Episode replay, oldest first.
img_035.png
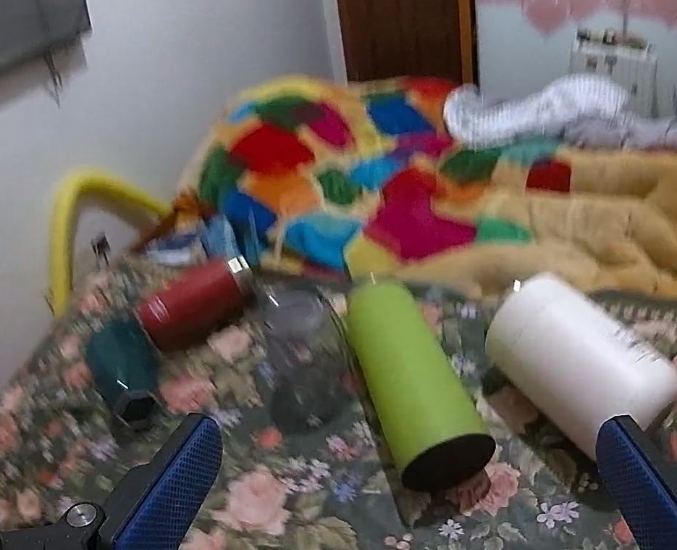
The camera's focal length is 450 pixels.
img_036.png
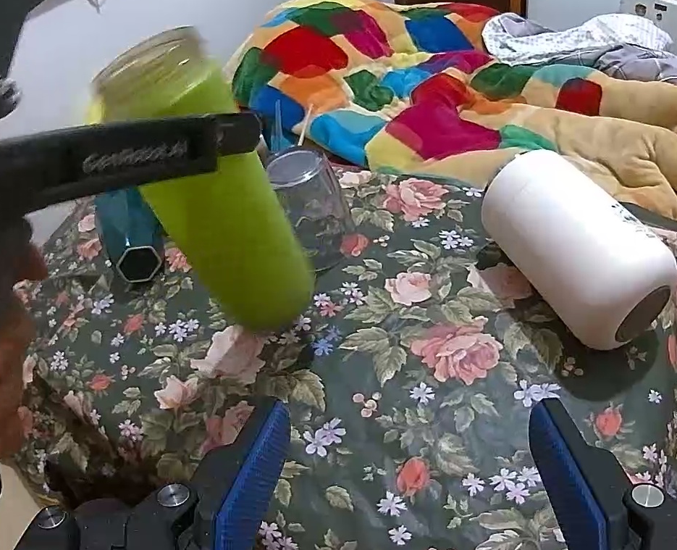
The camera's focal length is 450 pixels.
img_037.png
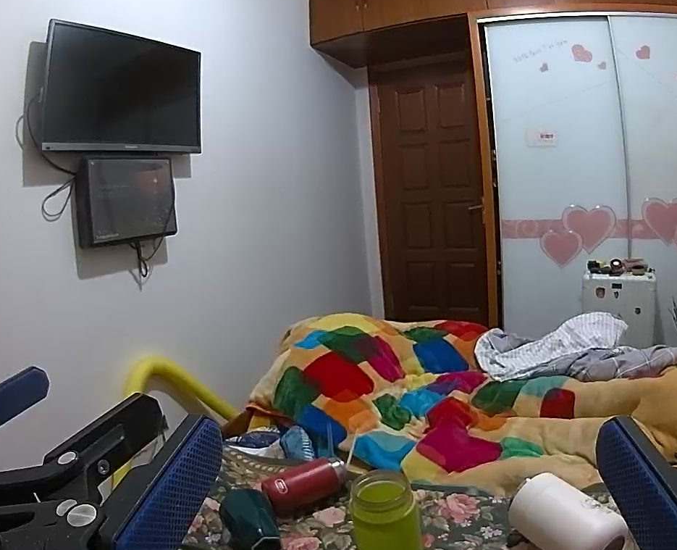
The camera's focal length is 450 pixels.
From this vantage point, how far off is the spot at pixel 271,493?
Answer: 22.6 inches.
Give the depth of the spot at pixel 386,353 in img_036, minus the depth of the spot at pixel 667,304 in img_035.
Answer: -5.7 inches.
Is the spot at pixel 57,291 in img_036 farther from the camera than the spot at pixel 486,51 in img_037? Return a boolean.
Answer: False
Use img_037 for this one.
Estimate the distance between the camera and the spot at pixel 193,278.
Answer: 71.0 inches.
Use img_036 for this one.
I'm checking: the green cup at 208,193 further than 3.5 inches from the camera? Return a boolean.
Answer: True
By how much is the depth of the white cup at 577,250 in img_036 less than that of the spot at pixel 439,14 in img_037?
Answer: 76.6 inches.
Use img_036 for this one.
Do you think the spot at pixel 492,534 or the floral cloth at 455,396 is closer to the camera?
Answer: The spot at pixel 492,534.
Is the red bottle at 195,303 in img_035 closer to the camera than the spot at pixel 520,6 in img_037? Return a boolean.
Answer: True
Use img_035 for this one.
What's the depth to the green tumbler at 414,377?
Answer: 11.5 inches.
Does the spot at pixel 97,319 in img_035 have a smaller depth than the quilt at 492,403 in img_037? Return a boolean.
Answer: True
